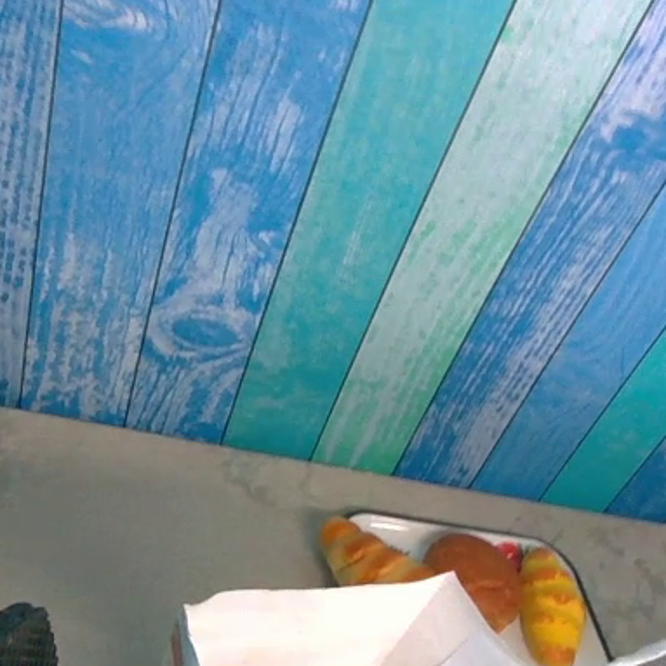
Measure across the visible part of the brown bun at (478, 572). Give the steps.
Actual size ≈ 9.1 cm
Opposite edges: (442, 537), (518, 611)
Size in pixels = √((518 - 442)² + (611 - 537)²) = 106 px
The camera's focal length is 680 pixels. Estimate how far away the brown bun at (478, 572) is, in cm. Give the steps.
Depth = focal length × actual size / size in pixels = 680 × 9.1 / 106 = 58.4 cm
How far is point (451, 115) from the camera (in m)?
0.51
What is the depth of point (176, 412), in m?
0.66
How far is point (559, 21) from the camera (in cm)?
48.0
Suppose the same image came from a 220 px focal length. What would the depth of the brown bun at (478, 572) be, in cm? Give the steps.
Depth = focal length × actual size / size in pixels = 220 × 9.1 / 106 = 18.9 cm
